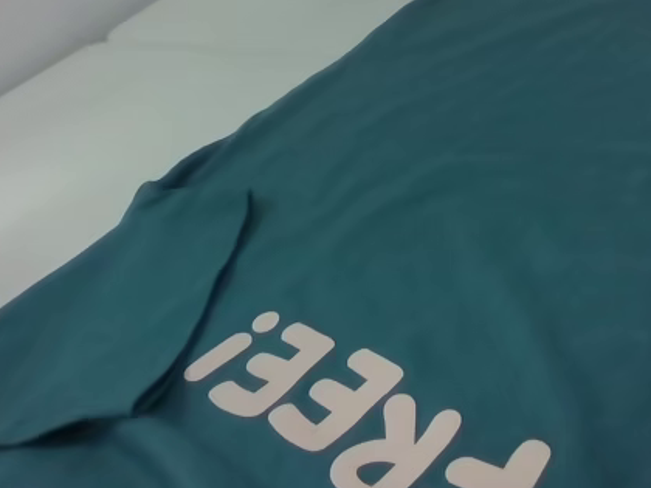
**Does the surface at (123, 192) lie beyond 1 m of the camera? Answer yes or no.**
No.

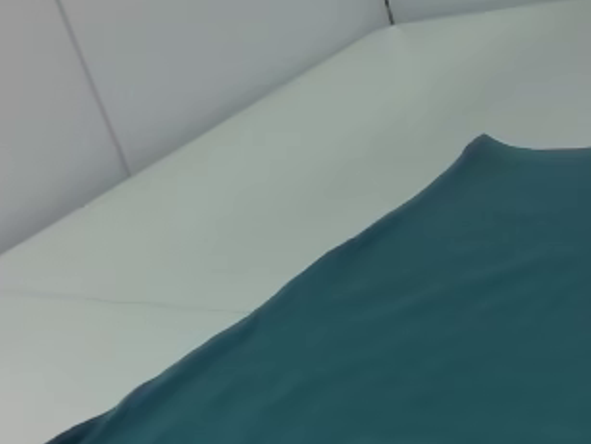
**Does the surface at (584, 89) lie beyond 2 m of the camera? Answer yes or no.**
No.

